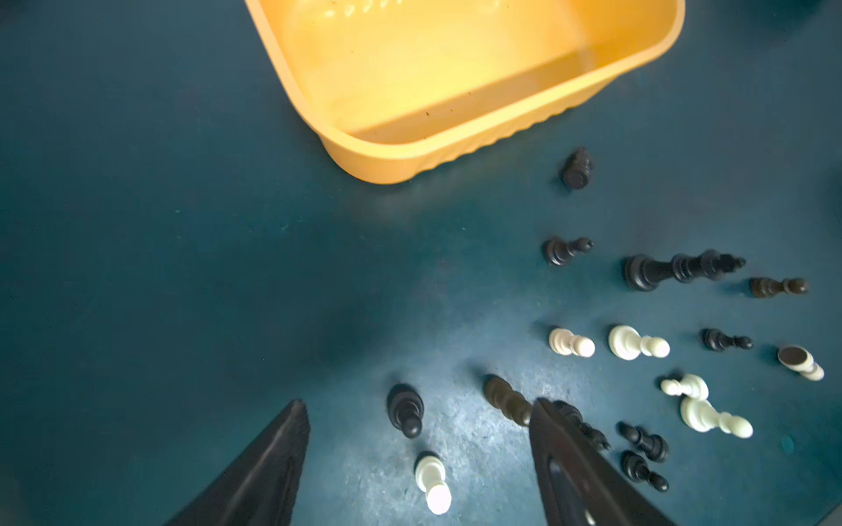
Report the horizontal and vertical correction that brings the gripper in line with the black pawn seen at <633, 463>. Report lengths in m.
Right by 0.138 metres / down by 0.108 metres.
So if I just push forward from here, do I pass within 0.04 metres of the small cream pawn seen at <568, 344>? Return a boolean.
False
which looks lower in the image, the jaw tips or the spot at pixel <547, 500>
The spot at pixel <547, 500>.
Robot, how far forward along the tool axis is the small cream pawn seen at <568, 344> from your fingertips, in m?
0.080 metres.
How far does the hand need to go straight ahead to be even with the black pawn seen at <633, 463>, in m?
0.050 metres.
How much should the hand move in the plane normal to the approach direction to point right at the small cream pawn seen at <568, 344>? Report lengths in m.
Right by 0.095 metres / down by 0.042 metres.
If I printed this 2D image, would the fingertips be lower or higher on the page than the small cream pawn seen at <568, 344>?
Lower.
